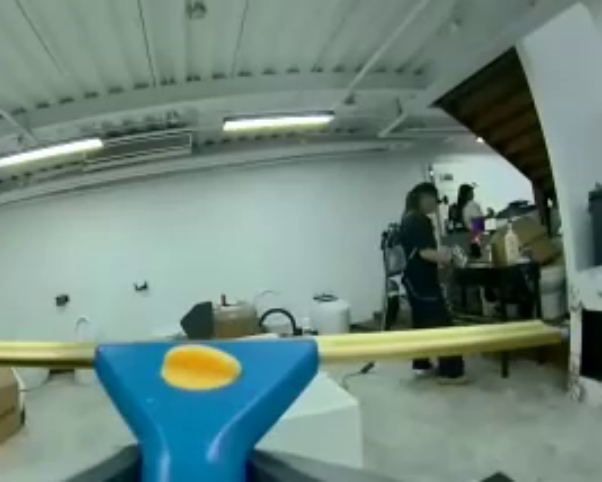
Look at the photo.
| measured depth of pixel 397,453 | 1.7m |
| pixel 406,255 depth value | 2.7m |
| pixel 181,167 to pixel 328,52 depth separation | 1.0m |
